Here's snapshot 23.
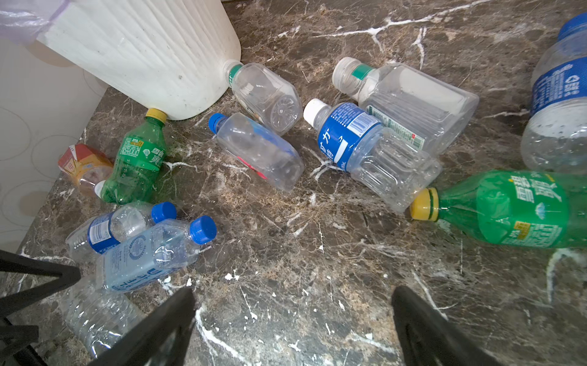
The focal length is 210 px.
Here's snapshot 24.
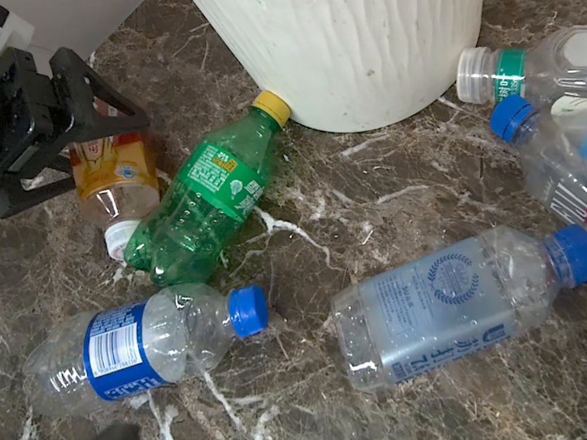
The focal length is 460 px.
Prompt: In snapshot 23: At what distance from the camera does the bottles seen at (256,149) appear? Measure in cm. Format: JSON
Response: {"result_cm": 25.2}

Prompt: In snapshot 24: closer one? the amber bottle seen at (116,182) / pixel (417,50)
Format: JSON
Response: {"result": "pixel (417,50)"}

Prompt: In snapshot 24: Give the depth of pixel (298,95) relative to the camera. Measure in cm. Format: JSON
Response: {"result_cm": 35.5}

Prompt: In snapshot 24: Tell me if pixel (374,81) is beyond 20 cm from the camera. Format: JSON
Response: {"result": true}

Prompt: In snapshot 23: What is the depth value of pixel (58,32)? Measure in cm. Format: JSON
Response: {"result_cm": 22.3}

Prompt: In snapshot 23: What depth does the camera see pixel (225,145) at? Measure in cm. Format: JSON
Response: {"result_cm": 27.1}

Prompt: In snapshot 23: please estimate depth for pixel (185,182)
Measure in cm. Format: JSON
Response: {"result_cm": 34.2}

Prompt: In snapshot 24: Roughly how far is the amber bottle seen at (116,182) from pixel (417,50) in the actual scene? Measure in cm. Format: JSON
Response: {"result_cm": 25.1}

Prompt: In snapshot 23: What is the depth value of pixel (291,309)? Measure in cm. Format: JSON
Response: {"result_cm": 23.8}

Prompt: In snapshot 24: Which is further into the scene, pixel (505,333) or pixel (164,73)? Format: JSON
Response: {"result": "pixel (164,73)"}

